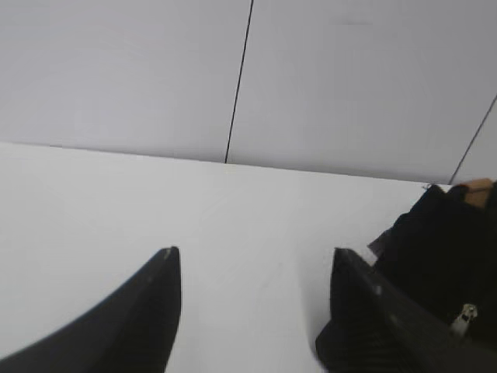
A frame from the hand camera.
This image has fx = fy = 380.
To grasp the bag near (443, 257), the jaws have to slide right.
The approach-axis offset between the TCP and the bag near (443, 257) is 11.2 cm.
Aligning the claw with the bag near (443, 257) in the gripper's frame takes 12.1 cm to the right and 6.2 cm down.
